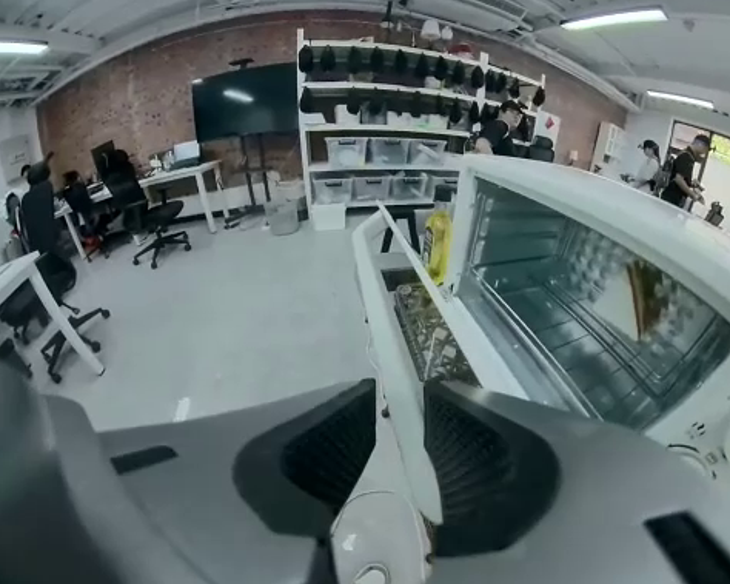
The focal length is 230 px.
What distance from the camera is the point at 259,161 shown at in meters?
2.54

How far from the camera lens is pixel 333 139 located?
6.686ft

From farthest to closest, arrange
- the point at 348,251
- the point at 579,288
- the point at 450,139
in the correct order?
1. the point at 450,139
2. the point at 348,251
3. the point at 579,288

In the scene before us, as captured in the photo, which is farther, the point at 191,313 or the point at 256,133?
the point at 256,133

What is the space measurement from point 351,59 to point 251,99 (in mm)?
1118

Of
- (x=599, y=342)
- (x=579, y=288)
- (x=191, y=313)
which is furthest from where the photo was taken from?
(x=191, y=313)

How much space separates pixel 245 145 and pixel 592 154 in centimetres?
616.9

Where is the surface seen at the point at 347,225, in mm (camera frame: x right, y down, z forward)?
(-202, -716, 2470)

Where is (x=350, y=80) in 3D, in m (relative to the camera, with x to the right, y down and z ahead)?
(-0.222, -2.152, 1.863)

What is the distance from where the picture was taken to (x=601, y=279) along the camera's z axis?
281 millimetres

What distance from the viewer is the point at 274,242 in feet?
7.34

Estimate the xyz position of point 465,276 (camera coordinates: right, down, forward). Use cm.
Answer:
(17.0, -2.5, 37.0)

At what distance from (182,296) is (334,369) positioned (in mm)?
1397

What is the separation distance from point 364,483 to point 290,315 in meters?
1.00

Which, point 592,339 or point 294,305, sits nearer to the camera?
point 592,339

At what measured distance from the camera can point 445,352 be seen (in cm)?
35.5

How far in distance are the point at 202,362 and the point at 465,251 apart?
1416mm

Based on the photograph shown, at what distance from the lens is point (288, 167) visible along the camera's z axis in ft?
8.85

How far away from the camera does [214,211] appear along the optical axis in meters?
2.90

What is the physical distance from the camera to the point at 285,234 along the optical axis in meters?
2.37

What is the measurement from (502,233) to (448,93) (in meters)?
2.68

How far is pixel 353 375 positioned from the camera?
1096mm

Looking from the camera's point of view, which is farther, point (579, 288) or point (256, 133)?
point (256, 133)
